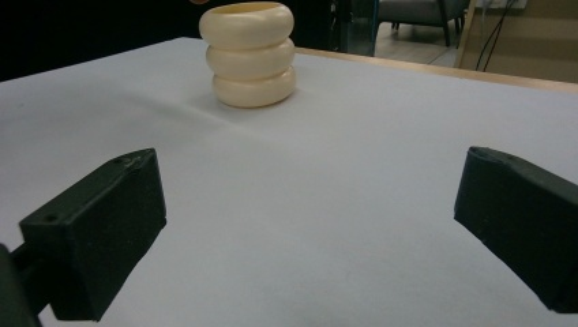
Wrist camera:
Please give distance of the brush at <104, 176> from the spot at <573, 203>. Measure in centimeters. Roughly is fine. This image doesn't seem to have a brush in it.
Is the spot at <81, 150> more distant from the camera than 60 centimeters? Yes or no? no
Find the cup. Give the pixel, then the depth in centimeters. <248, 56>, 31 centimeters
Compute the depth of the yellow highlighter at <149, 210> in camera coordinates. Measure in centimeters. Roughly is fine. I don't see any yellow highlighter in this image.
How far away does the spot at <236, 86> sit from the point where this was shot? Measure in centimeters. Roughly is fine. Looks like 32 centimeters.
